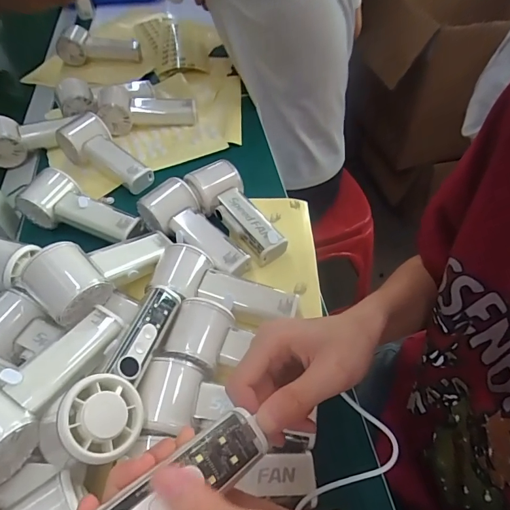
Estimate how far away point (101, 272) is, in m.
0.370
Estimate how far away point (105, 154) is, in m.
0.538
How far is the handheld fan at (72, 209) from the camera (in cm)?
48.7
